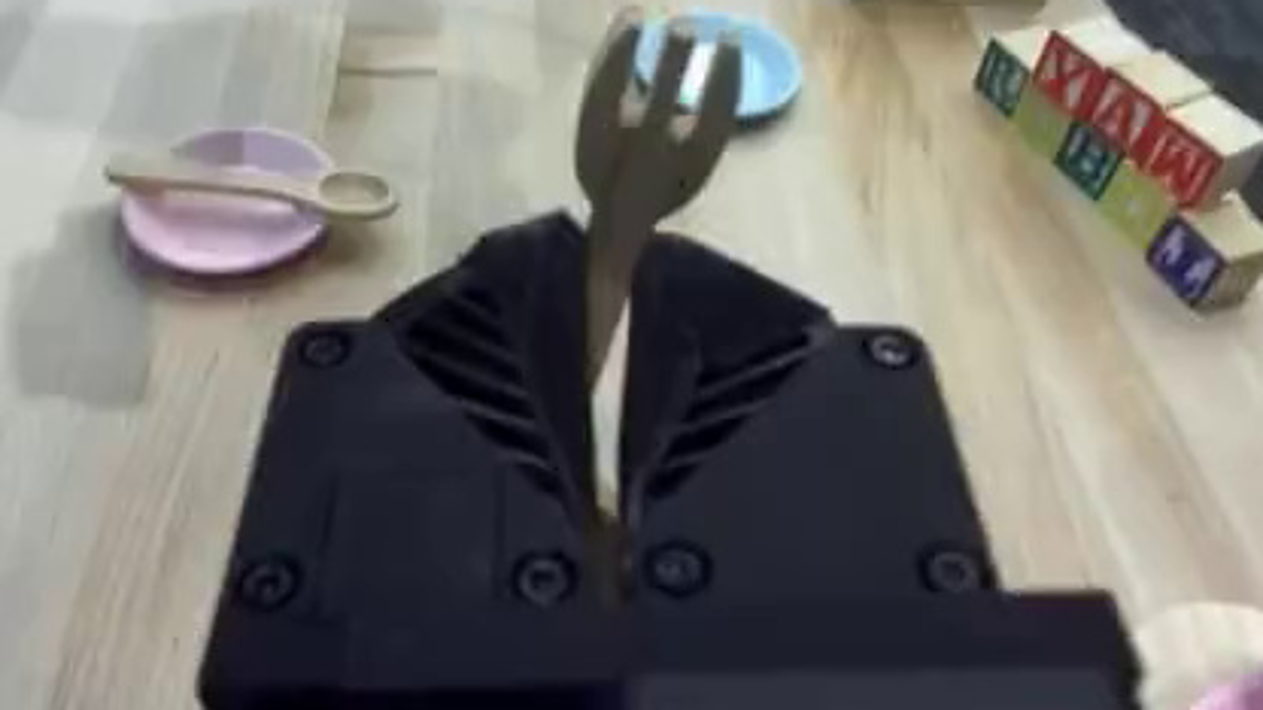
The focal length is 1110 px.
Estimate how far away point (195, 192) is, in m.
0.419
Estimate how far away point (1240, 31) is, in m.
2.154
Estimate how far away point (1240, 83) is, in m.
2.031
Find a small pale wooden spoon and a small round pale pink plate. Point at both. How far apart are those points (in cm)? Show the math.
Small pale wooden spoon: at (350, 195), depth ≈ 43.2 cm
Small round pale pink plate: at (201, 232), depth ≈ 41.3 cm
Gap across the image ≈ 5.3 cm
Depth gap = 43.2 - 41.3 = 1.9 cm
Straight-line distance = √(gap across the image² + depth gap²) = √(5.3² + 1.9²) = 5.6 cm
